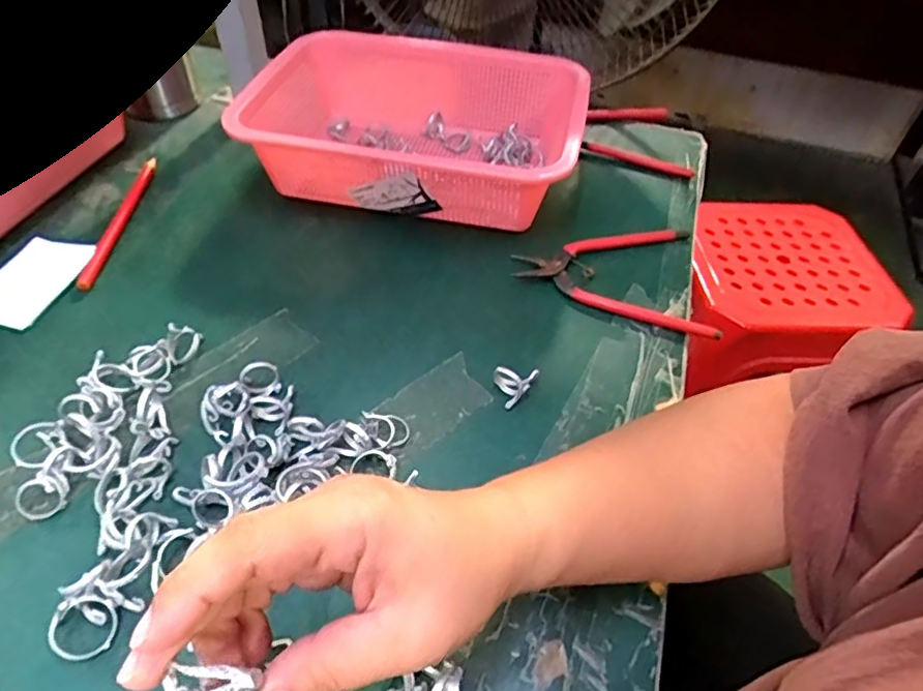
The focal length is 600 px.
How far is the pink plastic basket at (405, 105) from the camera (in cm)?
49.8
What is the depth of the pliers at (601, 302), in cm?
44.1
